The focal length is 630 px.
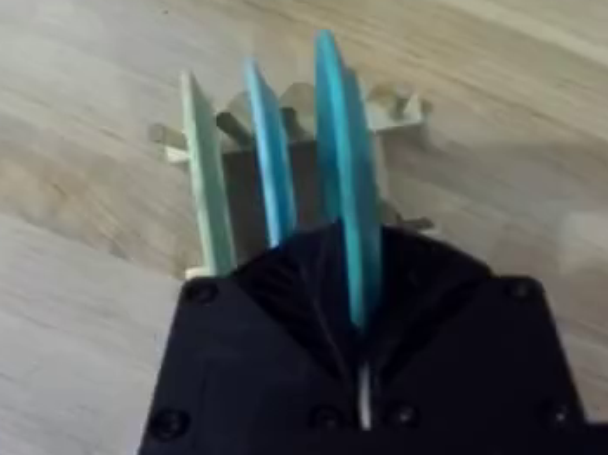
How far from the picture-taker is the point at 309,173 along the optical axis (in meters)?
0.315

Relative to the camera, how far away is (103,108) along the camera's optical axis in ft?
1.079

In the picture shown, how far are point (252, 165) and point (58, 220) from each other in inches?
4.05

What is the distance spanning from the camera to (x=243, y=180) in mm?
318

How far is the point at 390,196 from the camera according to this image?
12.70 inches

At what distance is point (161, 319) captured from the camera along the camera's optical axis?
1.085ft

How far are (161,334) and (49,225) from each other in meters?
0.079

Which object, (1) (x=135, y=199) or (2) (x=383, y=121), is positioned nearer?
(2) (x=383, y=121)

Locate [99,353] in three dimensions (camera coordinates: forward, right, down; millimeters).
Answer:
(333, -102, 63)

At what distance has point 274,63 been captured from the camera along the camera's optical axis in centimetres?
32.3

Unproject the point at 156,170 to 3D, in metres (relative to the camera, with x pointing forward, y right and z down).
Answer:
(0.328, -0.074, -0.029)

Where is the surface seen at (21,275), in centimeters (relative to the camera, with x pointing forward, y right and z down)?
(33.4, -14.2, 2.4)

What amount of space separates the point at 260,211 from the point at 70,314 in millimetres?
110

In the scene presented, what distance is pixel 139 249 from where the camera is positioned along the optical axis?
0.330 meters

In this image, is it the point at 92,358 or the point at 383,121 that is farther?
the point at 92,358

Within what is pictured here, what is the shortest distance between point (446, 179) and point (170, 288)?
0.151m

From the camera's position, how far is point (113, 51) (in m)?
0.327

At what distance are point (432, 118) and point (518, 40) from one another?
0.061 m

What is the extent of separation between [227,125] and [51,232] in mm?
107

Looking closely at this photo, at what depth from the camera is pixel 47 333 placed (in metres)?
0.334
